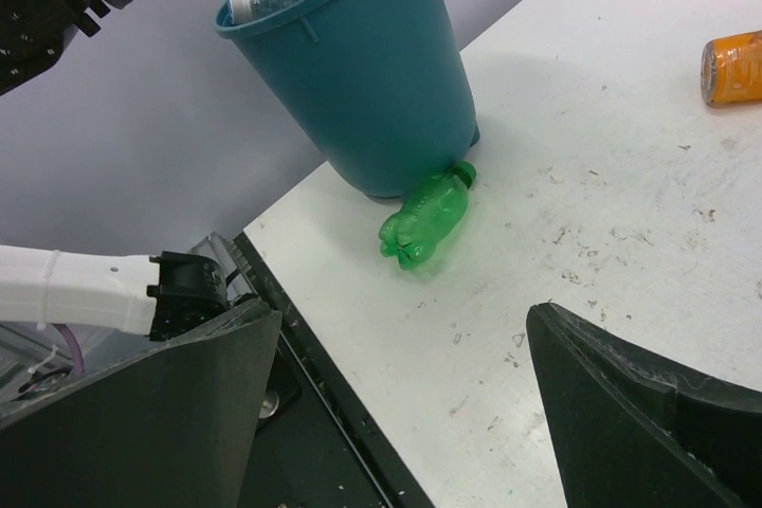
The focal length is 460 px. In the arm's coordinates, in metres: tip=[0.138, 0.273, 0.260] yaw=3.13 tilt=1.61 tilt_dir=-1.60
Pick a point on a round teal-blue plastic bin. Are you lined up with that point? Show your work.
Round teal-blue plastic bin: at (356, 58)
Spot straight below the gripper: (555, 502)
Error right in the image ≈ -0.072 m
Error up in the image ≈ 0.340 m
Image right, in the arm's axes = (cos(yaw), sin(yaw)) = (cos(3.13), sin(3.13)) = (-1.000, 0.012)
Image up, in the arm's axes = (-sin(yaw), cos(yaw)) = (-0.012, -1.000)
Move = error right * image right + error up * image up = -0.072 * (-1.000, 0.012) + 0.340 * (-0.012, -1.000) = (0.068, -0.341) m
Target = tip + move = (0.138, 0.273) + (0.068, -0.341) = (0.206, -0.068) m
Distance to move = sqrt(0.068^2 + (-0.341)^2) = 0.348 m
Lined up (within 0.02 m)? 0.348 >= 0.02, so no
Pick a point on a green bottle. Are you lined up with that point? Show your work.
Green bottle: at (424, 221)
Spot straight below the gripper: (555, 502)
Error right in the image ≈ -0.070 m
Error up in the image ≈ 0.266 m
Image right, in the arm's axes = (cos(yaw), sin(yaw)) = (cos(3.13), sin(3.13)) = (-1.000, 0.012)
Image up, in the arm's axes = (-sin(yaw), cos(yaw)) = (-0.012, -1.000)
Move = error right * image right + error up * image up = -0.070 * (-1.000, 0.012) + 0.266 * (-0.012, -1.000) = (0.067, -0.267) m
Target = tip + move = (0.138, 0.273) + (0.067, -0.267) = (0.205, 0.006) m
Distance to move = sqrt(0.067^2 + (-0.267)^2) = 0.275 m
Lined up (within 0.02 m)? 0.275 >= 0.02, so no
